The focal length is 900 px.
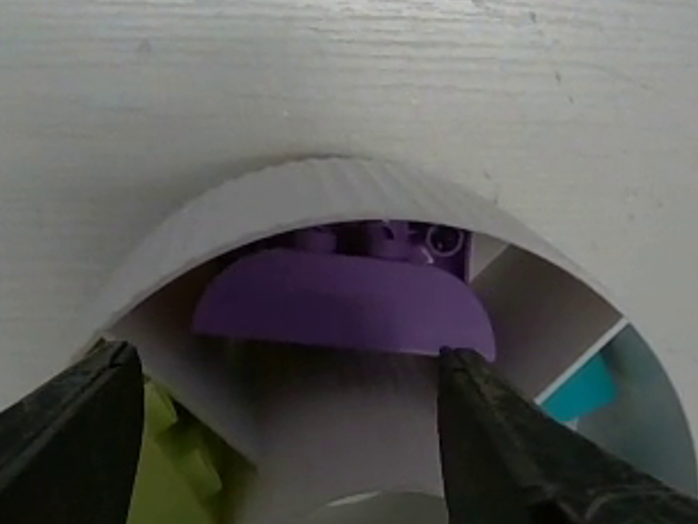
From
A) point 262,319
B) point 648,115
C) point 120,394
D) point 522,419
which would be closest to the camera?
point 522,419

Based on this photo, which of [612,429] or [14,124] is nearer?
[612,429]

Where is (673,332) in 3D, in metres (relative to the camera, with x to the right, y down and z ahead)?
(0.103, 0.023, 0.289)

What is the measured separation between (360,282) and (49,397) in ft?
0.261

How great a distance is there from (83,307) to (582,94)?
0.159 meters

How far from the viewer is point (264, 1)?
0.246 m

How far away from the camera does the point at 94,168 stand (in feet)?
0.830

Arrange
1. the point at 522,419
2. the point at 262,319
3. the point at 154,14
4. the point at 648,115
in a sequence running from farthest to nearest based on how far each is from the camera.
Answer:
the point at 648,115
the point at 154,14
the point at 262,319
the point at 522,419

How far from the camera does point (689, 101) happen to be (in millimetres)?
268

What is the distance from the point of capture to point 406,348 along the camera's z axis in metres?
0.181

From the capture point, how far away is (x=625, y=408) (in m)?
0.218

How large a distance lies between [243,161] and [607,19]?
0.111 m

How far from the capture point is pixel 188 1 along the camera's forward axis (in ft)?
0.798

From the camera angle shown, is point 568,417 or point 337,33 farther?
point 337,33

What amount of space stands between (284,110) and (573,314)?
10.8cm

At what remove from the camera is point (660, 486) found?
89mm

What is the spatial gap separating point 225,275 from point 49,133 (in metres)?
0.097

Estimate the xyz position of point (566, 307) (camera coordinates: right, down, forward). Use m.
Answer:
(0.045, 0.010, 0.189)

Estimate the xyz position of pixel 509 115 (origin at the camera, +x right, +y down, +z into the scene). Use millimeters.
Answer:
(46, -42, 263)

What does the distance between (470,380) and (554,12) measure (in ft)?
0.535

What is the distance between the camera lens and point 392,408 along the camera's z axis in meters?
0.177

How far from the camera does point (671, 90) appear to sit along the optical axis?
0.873ft

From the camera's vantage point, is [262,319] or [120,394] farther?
[262,319]
